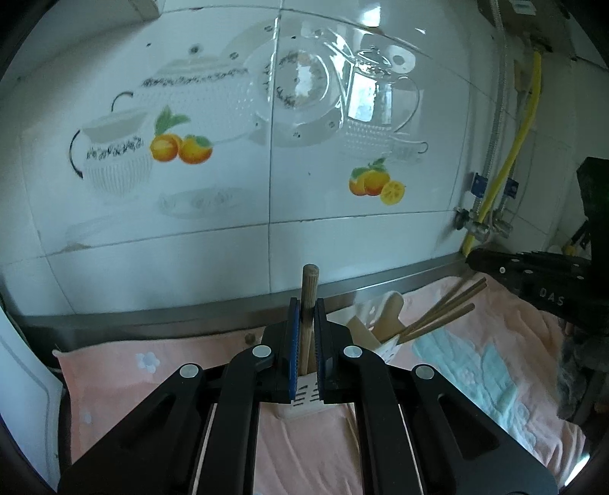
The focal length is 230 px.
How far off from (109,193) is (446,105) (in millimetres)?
462

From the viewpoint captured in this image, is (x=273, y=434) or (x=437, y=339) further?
(x=437, y=339)

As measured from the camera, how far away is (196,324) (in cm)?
27.9

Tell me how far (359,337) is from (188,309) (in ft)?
0.751

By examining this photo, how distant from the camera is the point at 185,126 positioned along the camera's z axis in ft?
0.599

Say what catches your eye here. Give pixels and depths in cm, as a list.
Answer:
- wooden spatula (388,316): 31.0 cm
- round wooden handle (309,301): 12.2 cm
- pink towel (133,377): 25.0 cm
- white slotted utensil holder (305,400): 23.7 cm

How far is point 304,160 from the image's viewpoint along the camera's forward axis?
0.247 metres

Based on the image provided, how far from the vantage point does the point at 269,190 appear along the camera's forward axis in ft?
0.824

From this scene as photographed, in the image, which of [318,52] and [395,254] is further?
[395,254]

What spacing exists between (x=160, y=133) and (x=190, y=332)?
0.250 metres

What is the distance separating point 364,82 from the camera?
0.217 meters

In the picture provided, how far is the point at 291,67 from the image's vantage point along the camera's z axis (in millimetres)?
186

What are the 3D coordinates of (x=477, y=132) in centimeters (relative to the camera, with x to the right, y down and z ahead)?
(31.7, -21.3, 31.3)

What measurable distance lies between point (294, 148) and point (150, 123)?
15.5 centimetres

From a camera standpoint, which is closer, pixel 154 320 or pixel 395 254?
pixel 154 320

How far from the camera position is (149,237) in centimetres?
22.3

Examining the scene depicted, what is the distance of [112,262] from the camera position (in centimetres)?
21.5

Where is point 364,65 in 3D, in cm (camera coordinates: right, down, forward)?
(6.6, -20.9, 20.6)
